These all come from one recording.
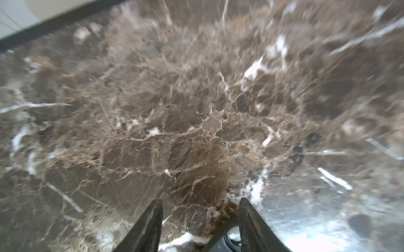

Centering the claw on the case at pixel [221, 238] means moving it 17 millimetres right and 37 millimetres down.
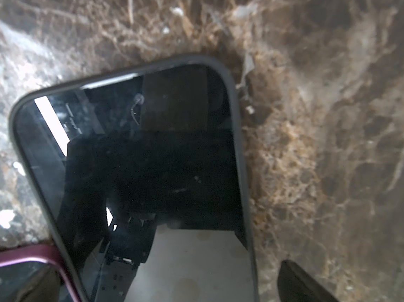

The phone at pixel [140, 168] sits 41 millimetres from the gripper's fingertips.
